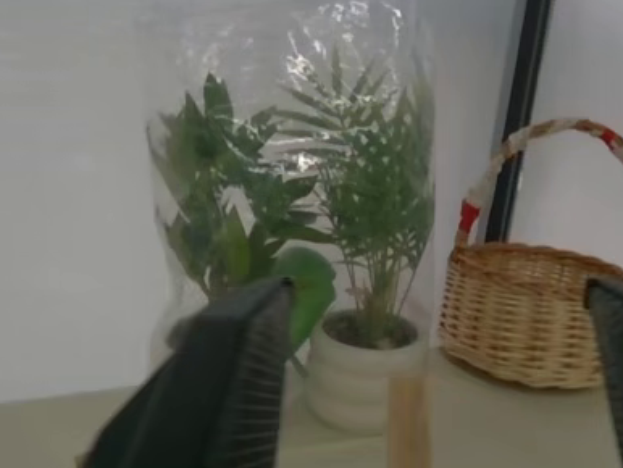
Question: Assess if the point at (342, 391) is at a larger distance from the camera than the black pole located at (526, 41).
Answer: nope

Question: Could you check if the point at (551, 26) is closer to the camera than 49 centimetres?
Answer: nope

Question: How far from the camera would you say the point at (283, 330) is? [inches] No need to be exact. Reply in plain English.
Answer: Relative to the camera, the point at (283, 330) sits at a depth of 4 inches.

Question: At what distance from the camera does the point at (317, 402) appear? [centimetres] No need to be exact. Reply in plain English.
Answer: In camera coordinates, the point at (317, 402) has a depth of 51 centimetres.

